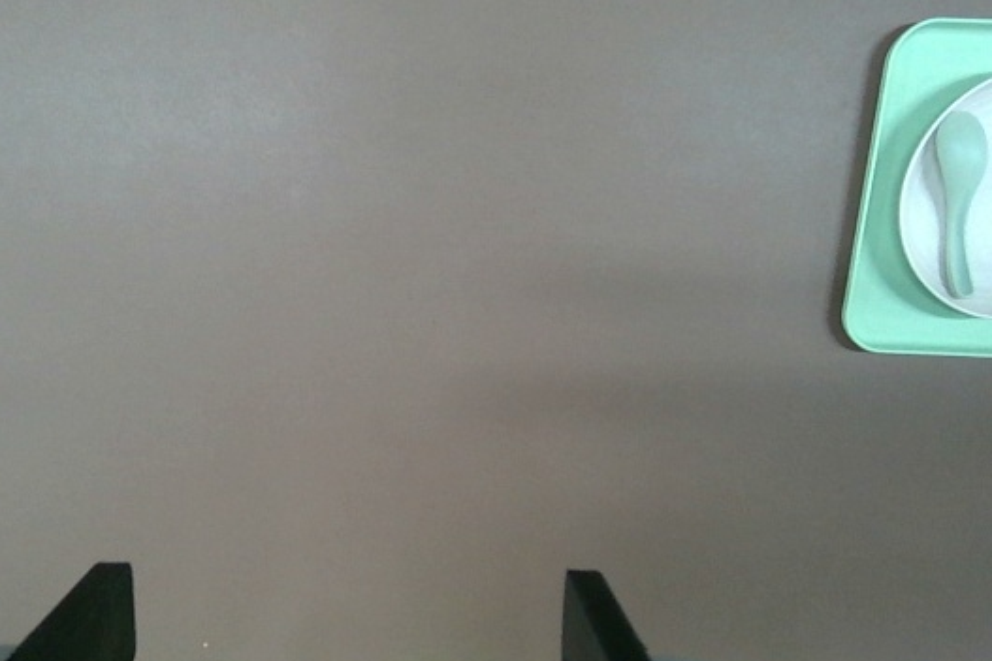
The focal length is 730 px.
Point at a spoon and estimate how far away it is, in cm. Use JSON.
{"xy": [960, 140], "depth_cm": 57.6}
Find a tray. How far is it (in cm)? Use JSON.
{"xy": [940, 59], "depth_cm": 56.9}
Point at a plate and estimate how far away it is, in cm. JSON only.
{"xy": [923, 200], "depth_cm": 58.7}
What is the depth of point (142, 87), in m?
0.587
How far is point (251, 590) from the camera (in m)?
0.675
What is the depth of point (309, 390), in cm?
63.6
